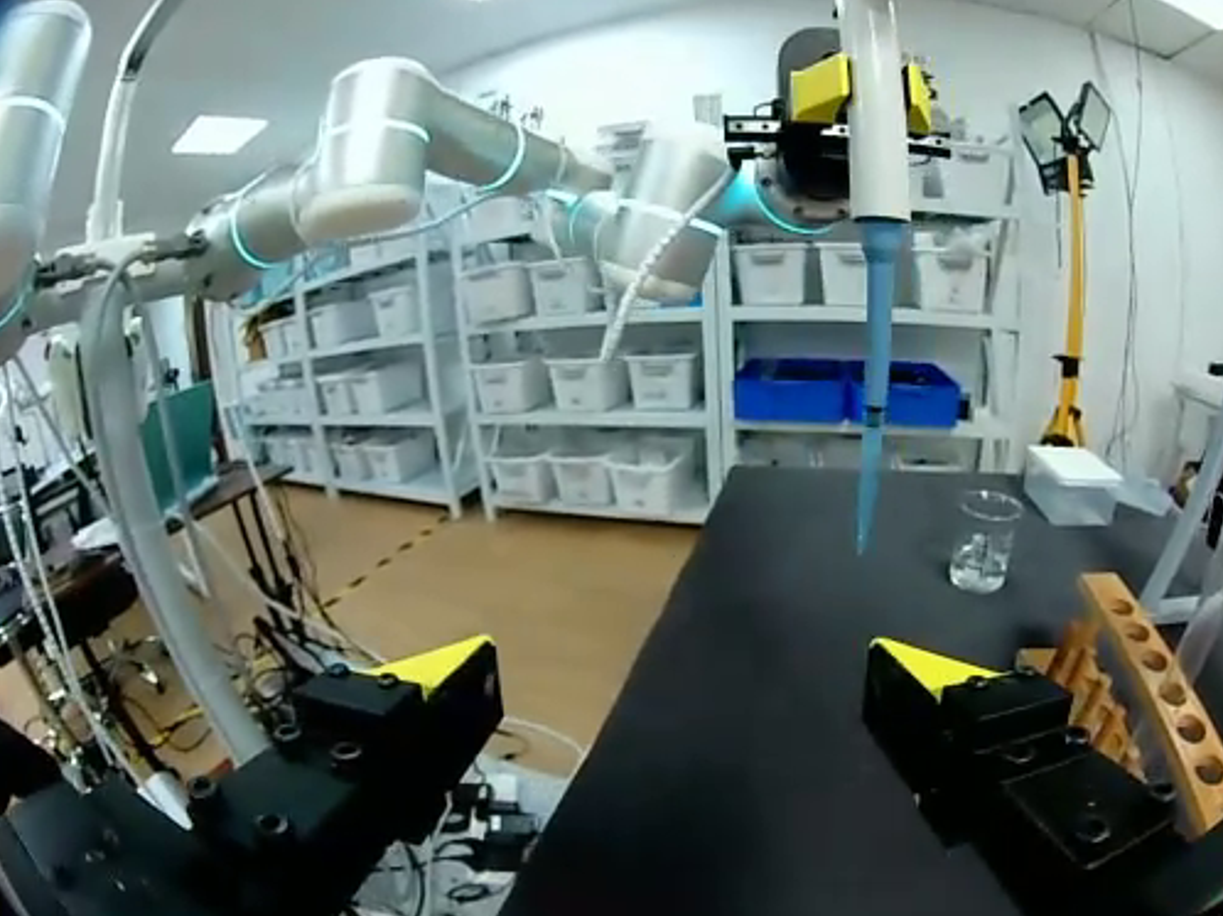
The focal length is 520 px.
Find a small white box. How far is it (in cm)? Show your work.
Position in the image: (769, 271)
Edge pixels: (737, 273), (804, 273)
Size in pixels = 804 - 737 = 67 px
Physical size ≈ 24.7 cm
Distance = focal length · physical size / size in pixels = 520 · 24.7 / 67 = 191.7 cm
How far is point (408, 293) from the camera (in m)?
2.180
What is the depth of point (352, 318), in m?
2.494
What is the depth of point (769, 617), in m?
0.431
